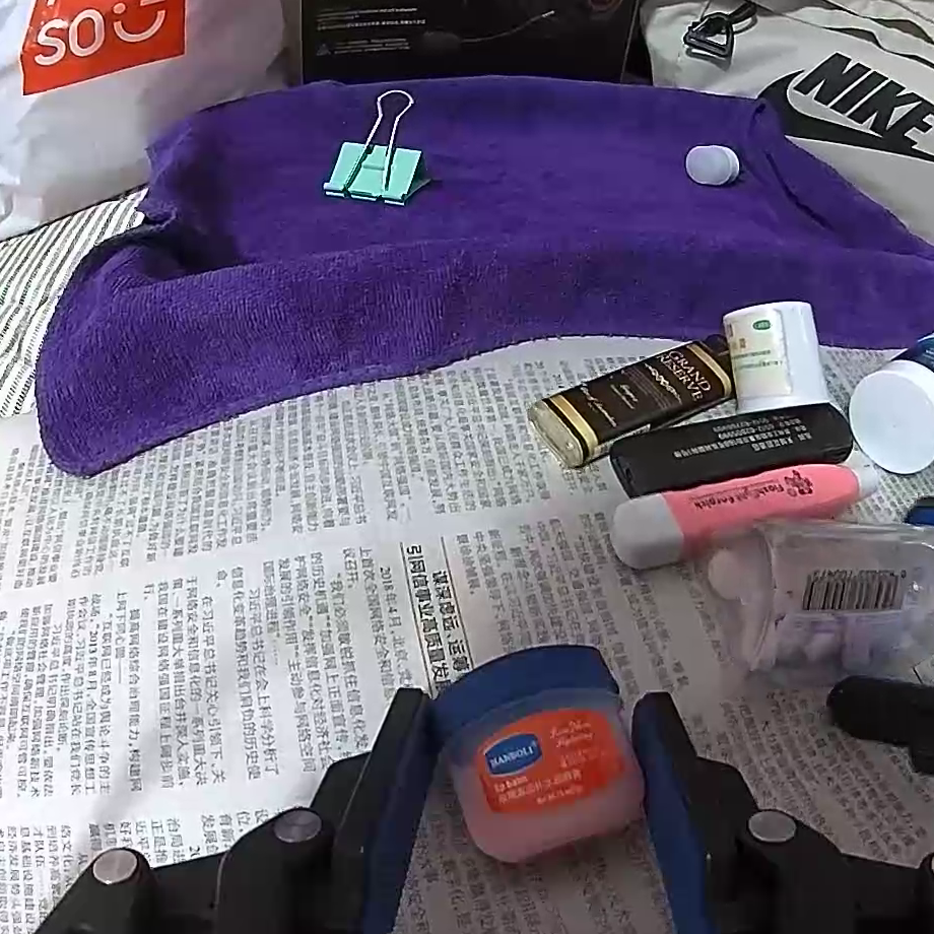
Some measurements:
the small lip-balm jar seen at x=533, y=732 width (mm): 32
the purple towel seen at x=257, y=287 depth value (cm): 14.8
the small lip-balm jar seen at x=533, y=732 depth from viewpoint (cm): 10.5
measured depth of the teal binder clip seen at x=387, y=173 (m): 0.230
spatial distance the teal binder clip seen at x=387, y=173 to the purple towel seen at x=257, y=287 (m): 0.124
